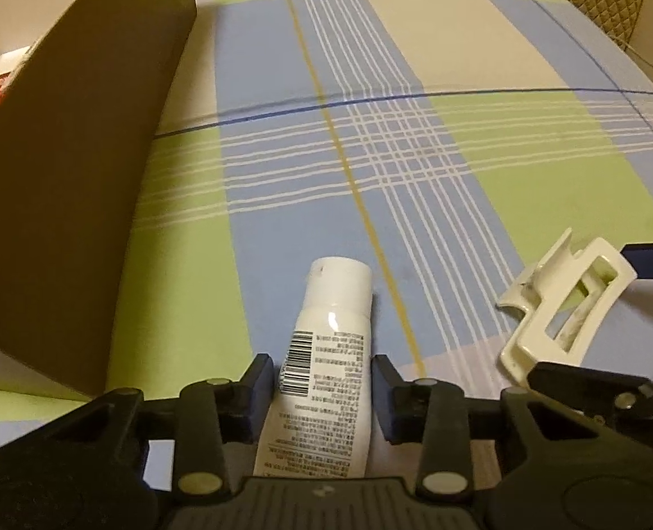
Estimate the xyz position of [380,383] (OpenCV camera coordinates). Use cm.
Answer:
(1.7, 3.6, 12.5)

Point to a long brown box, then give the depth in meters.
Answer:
(53,175), 0.123 meters

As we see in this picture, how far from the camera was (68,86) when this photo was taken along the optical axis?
12.7 cm

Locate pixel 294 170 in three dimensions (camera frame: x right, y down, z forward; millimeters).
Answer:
(-18, -52, 226)

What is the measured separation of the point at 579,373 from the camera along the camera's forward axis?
4.66 inches

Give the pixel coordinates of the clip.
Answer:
(567, 307)

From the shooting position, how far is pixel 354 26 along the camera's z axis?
30.5 centimetres

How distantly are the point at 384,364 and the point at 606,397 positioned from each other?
0.252 feet

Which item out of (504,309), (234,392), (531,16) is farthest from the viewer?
(531,16)

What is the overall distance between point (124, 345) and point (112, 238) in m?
0.051

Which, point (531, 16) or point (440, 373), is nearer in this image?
point (440, 373)

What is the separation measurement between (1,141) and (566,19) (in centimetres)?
51.4

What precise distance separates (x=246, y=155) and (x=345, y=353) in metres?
0.141

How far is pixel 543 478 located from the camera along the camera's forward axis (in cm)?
5.6

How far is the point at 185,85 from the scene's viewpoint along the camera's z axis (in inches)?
10.30

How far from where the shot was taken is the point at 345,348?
14.0 centimetres

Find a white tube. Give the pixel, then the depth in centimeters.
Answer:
(328, 355), 13.9 centimeters

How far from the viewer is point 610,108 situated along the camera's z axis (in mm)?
280

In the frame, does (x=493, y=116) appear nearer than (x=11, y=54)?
Yes

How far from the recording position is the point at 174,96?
25.6 centimetres
